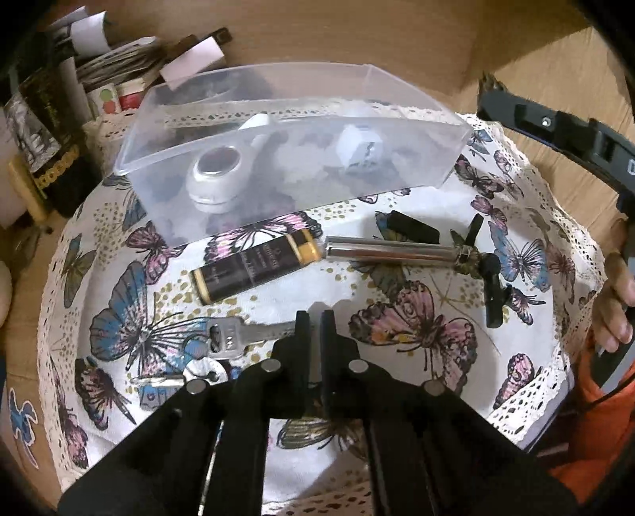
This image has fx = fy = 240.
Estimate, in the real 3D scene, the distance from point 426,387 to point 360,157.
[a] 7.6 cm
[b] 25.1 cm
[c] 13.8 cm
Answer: [c]
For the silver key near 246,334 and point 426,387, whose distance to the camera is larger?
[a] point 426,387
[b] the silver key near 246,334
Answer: [b]
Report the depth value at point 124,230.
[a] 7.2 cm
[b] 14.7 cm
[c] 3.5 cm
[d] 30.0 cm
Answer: [b]
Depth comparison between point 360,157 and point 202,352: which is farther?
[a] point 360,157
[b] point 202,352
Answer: [a]
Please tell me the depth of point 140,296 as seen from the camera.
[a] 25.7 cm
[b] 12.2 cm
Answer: [b]
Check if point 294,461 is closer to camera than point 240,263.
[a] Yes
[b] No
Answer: [a]
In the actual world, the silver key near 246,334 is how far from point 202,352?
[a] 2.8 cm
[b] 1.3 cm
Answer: [a]
